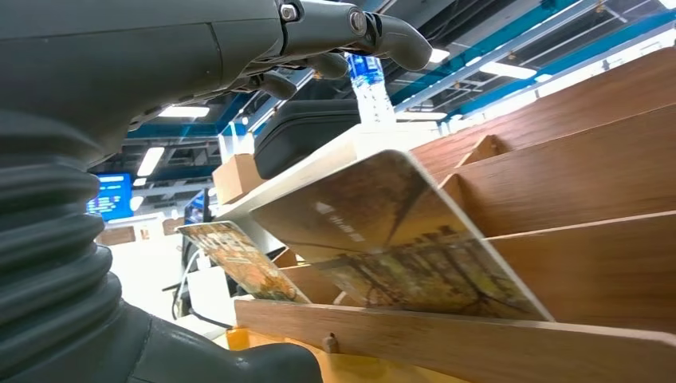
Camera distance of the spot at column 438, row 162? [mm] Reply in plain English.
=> The depth is 251 millimeters.
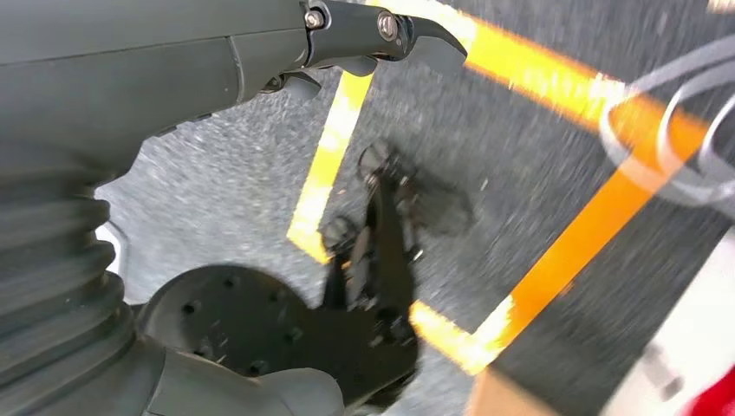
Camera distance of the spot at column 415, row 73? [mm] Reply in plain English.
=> The depth is 878 millimeters.
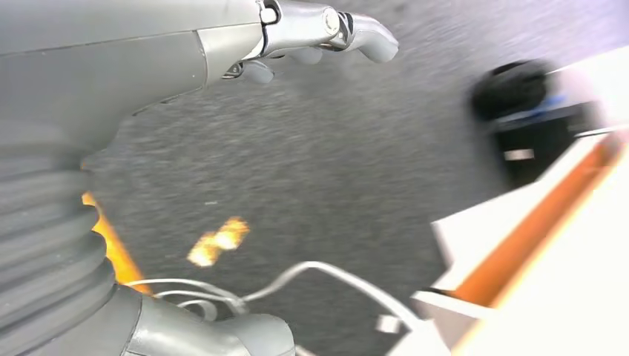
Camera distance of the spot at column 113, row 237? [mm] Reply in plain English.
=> The depth is 967 millimeters.
